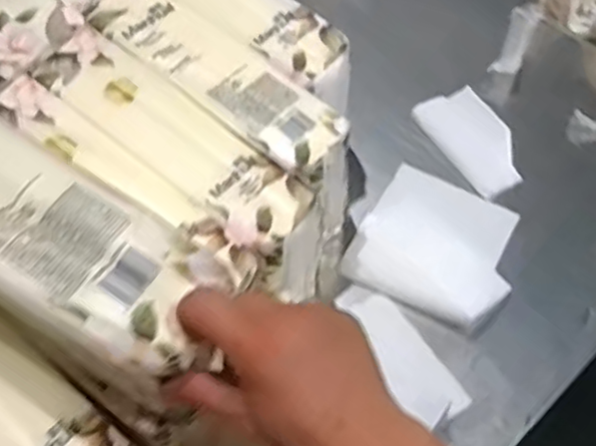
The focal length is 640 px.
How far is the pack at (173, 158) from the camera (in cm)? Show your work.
Endpoints: (51, 23), (317, 266)
Physical span: about 38.0 cm
Span in the image = sqrt((317 - 51)^2 + (266 - 23)^2) = 360 px
Distance = focal length * physical span / span in the image = 640 * 38.0 / 360 = 67.6 cm
